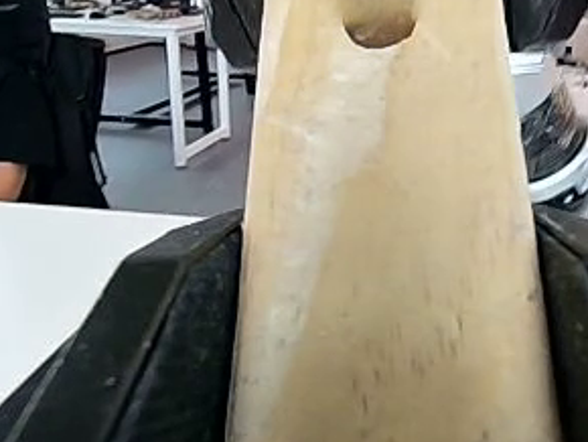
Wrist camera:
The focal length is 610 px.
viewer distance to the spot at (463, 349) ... 2.7 in
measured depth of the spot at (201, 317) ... 2.8 in
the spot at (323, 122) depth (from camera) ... 3.1 in
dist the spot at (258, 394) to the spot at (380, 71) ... 1.7 in
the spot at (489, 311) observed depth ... 2.7 in
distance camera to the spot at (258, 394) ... 2.9 in
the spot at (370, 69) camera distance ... 3.1 in
